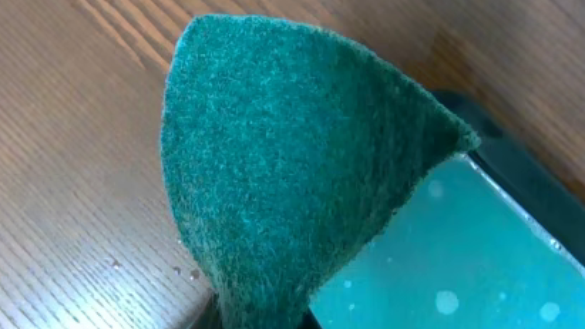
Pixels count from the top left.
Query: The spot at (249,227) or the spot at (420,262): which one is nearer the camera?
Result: The spot at (249,227).
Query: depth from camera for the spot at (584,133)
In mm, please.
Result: Approximately 283 mm.
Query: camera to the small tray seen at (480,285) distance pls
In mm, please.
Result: Approximately 261 mm.
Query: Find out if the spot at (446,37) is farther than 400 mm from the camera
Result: No.
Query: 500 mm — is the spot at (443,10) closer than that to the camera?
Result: Yes.
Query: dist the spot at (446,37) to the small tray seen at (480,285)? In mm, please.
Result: Approximately 144 mm.
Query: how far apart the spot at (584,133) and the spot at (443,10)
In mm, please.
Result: Approximately 109 mm.
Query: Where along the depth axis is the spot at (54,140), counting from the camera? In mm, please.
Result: Approximately 252 mm.
